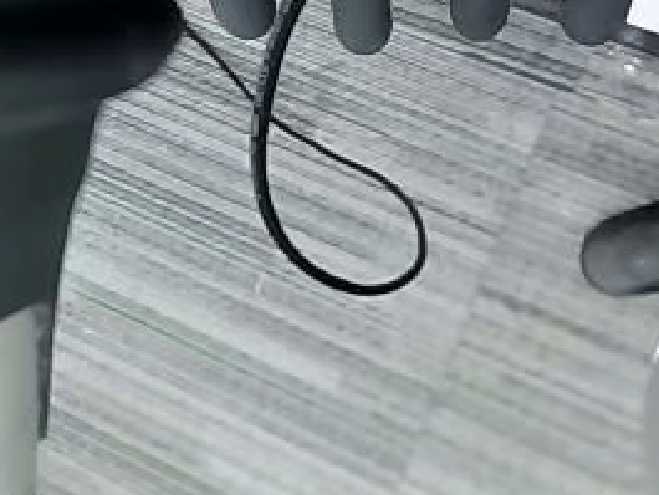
Q: distance point (262, 245) and point (473, 120)
(1) 21.2 centimeters
(2) 40.9 centimeters
A: 1
Q: distance point (28, 157) and point (113, 55)
A: 1.1 centimeters
Q: distance point (560, 471) and point (488, 371)
(1) 1.4 centimeters
(2) 2.7 centimeters
(3) 5.1 centimeters
(4) 9.6 centimeters
A: 4
Q: checking depth order, point (289, 113) or point (113, 55) nearer the camera?
(1) point (113, 55)
(2) point (289, 113)
A: 1
Q: For this image, determine the depth of point (262, 245).
(1) 440.8 centimeters
(2) 128.0 centimeters
(3) 68.9 centimeters
(4) 237.5 centimeters
A: 3
